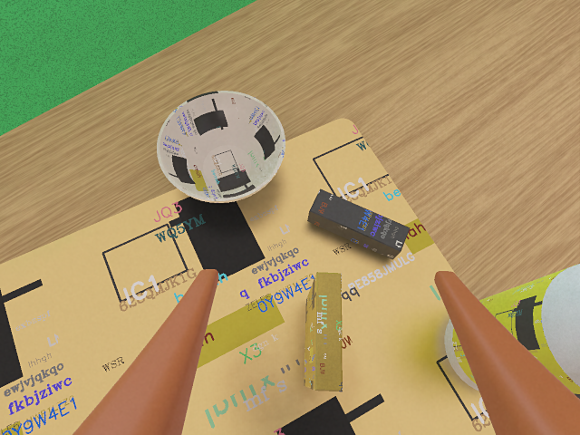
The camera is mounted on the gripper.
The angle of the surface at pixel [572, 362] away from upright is 0°.
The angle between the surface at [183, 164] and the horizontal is 48°.
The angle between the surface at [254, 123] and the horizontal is 52°.
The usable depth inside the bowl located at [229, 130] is 3.7 centimeters.
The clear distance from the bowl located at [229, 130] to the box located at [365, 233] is 3.7 centimeters.
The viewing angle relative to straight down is 22°.
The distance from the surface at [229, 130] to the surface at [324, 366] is 22.4 centimeters.
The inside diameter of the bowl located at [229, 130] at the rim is 9.7 centimeters.
